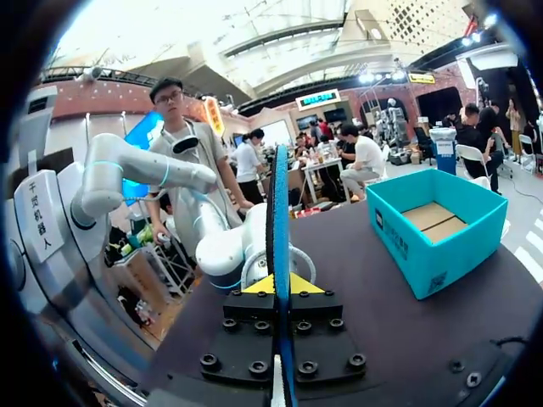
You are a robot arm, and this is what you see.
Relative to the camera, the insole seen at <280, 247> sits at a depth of 8.9 cm.
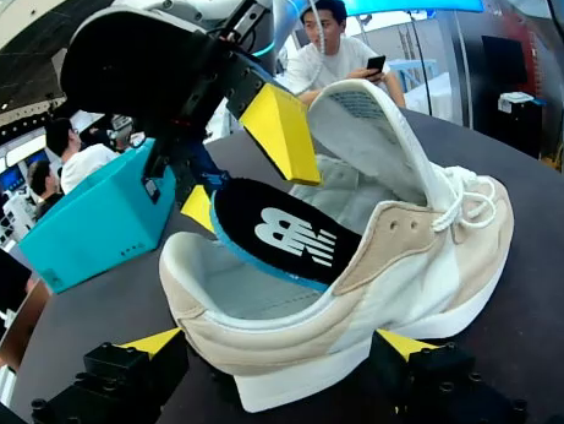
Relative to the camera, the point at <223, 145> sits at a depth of 83.5 cm.
